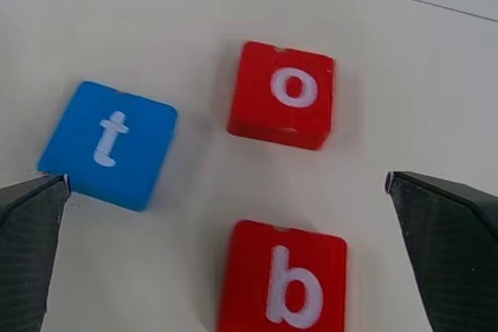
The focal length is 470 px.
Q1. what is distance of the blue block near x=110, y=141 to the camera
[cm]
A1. 13.3 cm, roughly.

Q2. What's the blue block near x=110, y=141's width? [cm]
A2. About 3.2 cm, judging by the image.

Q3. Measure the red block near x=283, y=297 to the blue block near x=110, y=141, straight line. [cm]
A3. The distance is about 6.3 cm.

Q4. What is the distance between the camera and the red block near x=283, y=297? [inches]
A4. The camera is 4.5 in from the red block near x=283, y=297.

